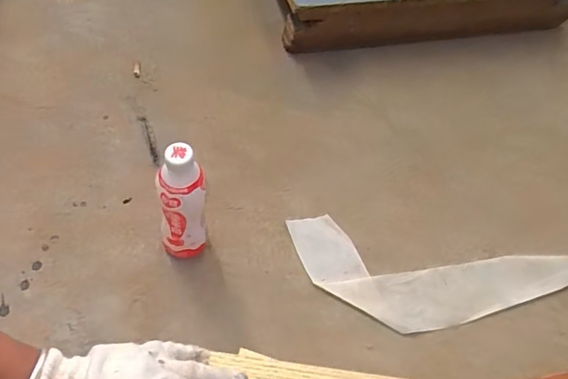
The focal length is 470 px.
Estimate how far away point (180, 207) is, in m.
0.568
